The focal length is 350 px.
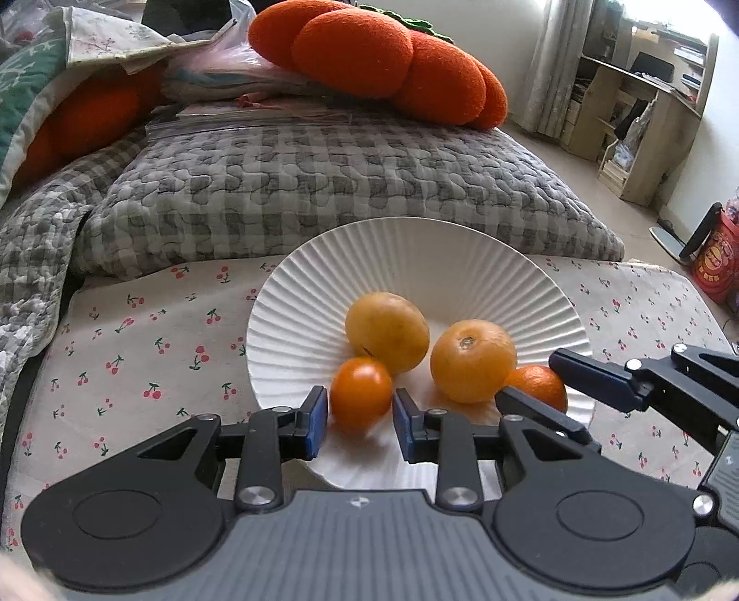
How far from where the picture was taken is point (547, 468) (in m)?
0.06

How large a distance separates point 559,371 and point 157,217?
0.30m

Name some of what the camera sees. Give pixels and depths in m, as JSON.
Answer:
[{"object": "grey checked quilted cushion", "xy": [324, 185], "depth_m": 0.270}, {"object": "larger orange", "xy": [472, 359], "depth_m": 0.175}, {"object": "yellow fruit", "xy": [387, 331], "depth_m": 0.183}, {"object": "small orange fruit", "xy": [361, 393], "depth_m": 0.141}, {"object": "white ribbed plate", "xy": [462, 259], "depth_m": 0.250}, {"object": "small mandarin", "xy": [538, 384], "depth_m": 0.145}]

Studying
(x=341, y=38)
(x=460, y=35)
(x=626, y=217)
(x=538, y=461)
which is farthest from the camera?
(x=460, y=35)

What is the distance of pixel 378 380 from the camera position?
14.5 cm

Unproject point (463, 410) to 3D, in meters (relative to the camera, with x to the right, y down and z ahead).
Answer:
(0.061, 0.055, 0.189)

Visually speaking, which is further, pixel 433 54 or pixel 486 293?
pixel 433 54

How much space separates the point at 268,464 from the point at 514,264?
0.23 m

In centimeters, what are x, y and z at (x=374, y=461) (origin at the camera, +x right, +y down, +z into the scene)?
(0.7, 6.8, 15.1)

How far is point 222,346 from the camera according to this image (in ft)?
0.73

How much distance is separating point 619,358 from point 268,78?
0.52 m

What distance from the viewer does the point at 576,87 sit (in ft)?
4.92

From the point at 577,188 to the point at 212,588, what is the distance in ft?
6.18

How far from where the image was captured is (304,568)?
42 millimetres

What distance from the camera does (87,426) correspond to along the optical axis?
0.558 ft

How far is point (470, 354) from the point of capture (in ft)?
0.58

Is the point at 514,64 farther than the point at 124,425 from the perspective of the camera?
Yes

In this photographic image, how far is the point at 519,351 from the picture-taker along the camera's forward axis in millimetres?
209
